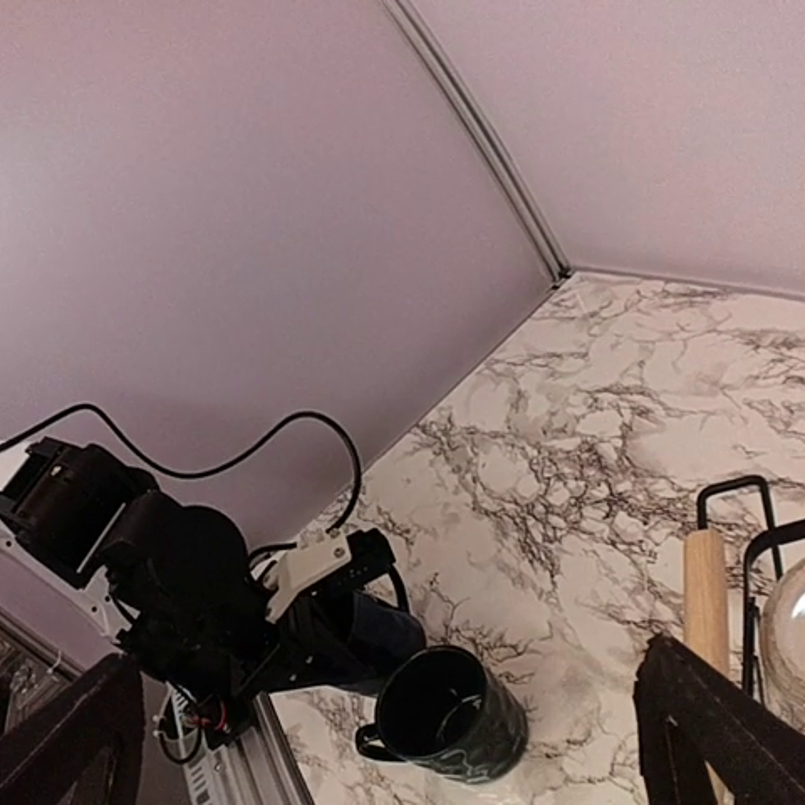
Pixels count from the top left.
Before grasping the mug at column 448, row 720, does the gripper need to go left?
No.
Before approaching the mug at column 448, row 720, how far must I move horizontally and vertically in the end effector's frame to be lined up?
Right 0.054 metres / down 0.315 metres.
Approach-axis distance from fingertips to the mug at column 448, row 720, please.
0.191 metres.
